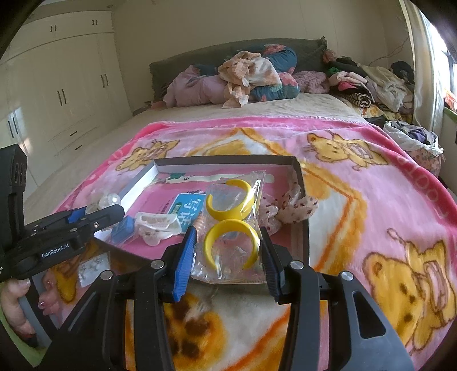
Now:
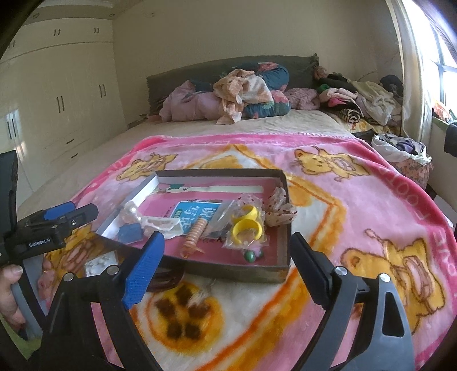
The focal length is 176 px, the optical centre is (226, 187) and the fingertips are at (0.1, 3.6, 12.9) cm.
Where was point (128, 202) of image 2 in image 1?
[124, 195]
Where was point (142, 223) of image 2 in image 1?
[135, 221]
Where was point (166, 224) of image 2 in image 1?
[162, 221]
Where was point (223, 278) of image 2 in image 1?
[227, 289]
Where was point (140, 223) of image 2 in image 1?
[134, 221]
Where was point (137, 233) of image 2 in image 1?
[129, 232]
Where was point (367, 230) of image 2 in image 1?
[389, 230]
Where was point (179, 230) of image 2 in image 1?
[177, 228]
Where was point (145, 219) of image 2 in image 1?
[139, 215]
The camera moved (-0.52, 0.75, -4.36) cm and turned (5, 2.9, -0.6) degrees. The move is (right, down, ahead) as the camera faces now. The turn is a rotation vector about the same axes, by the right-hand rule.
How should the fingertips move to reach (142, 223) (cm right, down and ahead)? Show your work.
In image 1: (135, 221)
Lens distortion: large, but it mostly cancels out here
Corrected for the turn = (135, 221) rotated by (-5, -2.9, 0.6) degrees = (121, 237)
Parallax in x = 121 - 142 = -21 px
Pixels from centre = 121 - 226 = -105 px
Depth = (focal length * move right - pixels from centre * move ahead) / parallax = (176 * (-0.52) - (-105) * (-4.36)) / (-21) = (-91.52 - 457.8) / (-21) = -549.32 / (-21) = 26.2 cm
Right of the camera ≈ -14.0 cm
Down from the camera ≈ 5.9 cm
Offset = (right, down, depth) - fingertips = (-14.0, 5.9, 26.2) - (0.1, 3.6, 12.9) = (-14.1, 2.3, 13.3) cm
Is that point where the fingertips would close? no
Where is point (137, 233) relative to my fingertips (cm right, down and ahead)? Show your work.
In image 1: (129, 232)
Lens distortion: large, but it mostly cancels out here
Corrected for the turn = (129, 232) rotated by (-5, -2.9, 0.6) degrees = (114, 249)
Parallax in x = 114 - 137 = -23 px
Pixels from centre = 114 - 226 = -112 px
Depth = (focal length * move right - pixels from centre * move ahead) / parallax = (176 * (-0.52) - (-112) * (-4.36)) / (-23) = (-91.52 - 488.32) / (-23) = -579.84 / (-23) = 25.2 cm
Right of the camera ≈ -14.5 cm
Down from the camera ≈ 7.4 cm
Offset = (right, down, depth) - fingertips = (-14.5, 7.4, 25.2) - (0.1, 3.6, 12.9) = (-14.6, 3.8, 12.3) cm
Is that point where the fingertips would close? no
